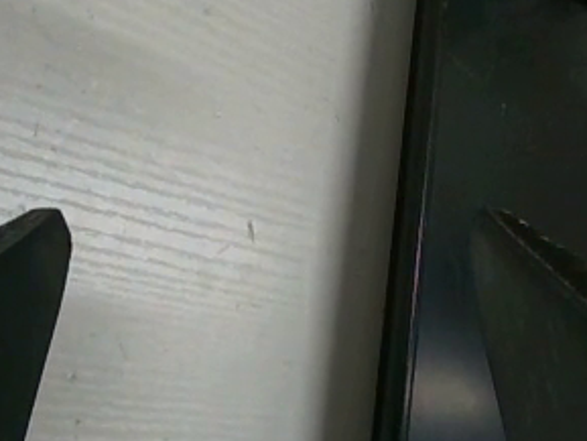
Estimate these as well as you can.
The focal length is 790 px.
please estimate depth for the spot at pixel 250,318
Roughly 8.9 in from the viewpoint.
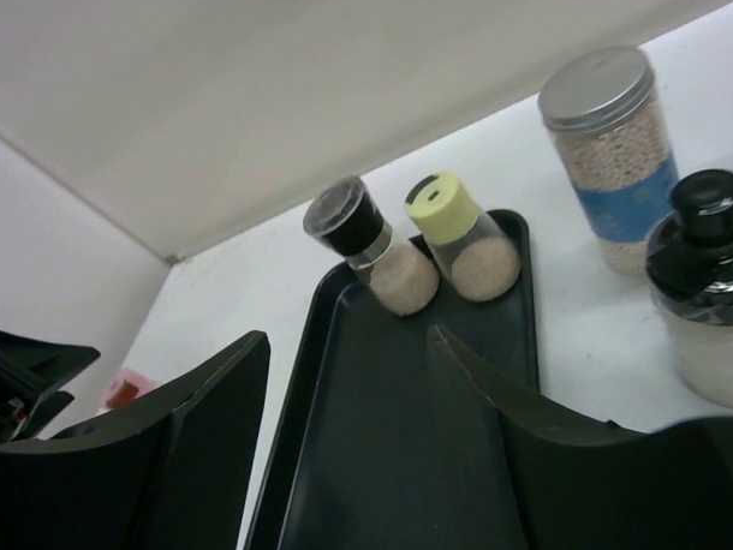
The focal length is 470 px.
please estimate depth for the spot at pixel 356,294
Roughly 20.5 in from the viewpoint.
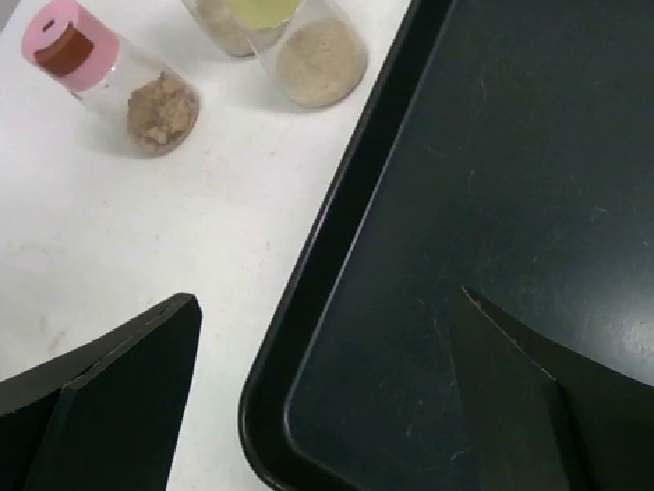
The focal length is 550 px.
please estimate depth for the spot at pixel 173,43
Roughly 17.4 in from the viewpoint.
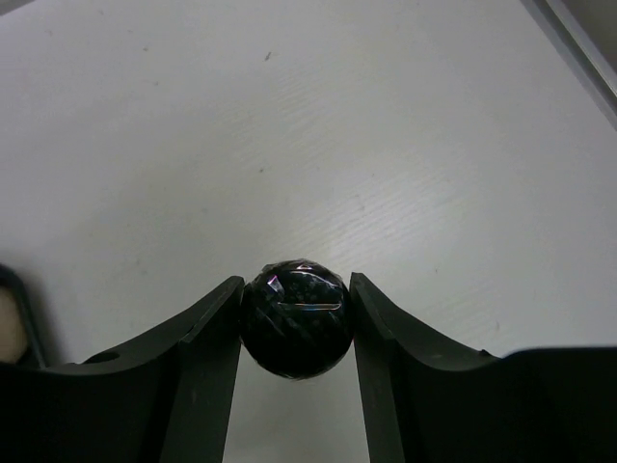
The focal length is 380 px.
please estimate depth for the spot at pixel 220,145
Roughly 10.5 in from the viewpoint.
